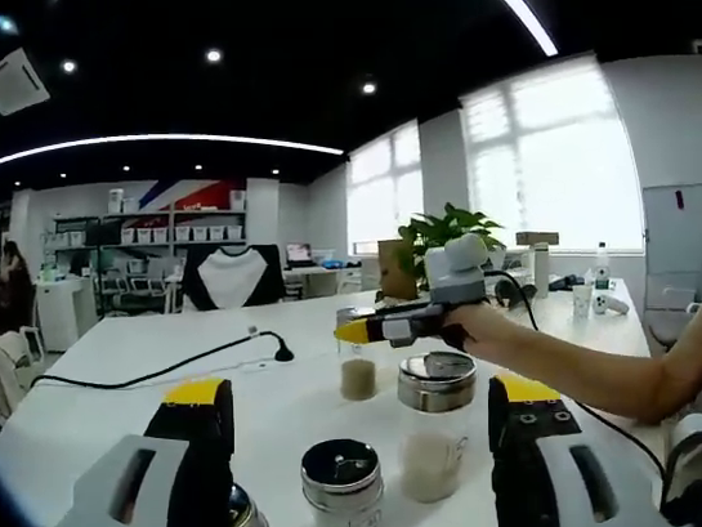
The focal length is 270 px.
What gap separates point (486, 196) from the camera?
2394 mm

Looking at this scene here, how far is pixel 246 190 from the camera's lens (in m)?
4.89

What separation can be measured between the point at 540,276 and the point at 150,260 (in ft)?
16.89

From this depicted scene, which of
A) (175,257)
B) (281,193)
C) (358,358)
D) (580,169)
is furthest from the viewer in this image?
(281,193)

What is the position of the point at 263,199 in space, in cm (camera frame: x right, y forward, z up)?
(-173.1, 504.7, 126.1)

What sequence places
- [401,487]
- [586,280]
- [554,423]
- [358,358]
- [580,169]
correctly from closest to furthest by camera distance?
[554,423] → [401,487] → [358,358] → [586,280] → [580,169]

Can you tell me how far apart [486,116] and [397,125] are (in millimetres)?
1389

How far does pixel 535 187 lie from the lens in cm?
194.0

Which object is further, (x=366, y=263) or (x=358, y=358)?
(x=366, y=263)

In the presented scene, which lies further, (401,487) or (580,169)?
(580,169)

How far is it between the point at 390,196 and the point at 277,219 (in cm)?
252.3

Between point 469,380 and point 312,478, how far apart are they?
0.369 ft

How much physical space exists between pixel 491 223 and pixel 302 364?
0.76 meters

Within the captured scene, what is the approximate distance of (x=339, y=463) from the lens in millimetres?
116

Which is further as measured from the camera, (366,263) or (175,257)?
(175,257)

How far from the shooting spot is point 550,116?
1.67 m

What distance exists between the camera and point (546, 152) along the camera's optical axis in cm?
178.5

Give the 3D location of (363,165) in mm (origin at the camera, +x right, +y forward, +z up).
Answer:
(196, 4113, 1554)

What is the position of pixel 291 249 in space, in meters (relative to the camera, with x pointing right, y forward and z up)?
(-0.743, 3.343, 0.177)

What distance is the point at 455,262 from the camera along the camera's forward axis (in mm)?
272

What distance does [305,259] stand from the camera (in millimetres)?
3375

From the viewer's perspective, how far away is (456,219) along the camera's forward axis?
939 millimetres

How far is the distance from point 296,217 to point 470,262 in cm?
542.9
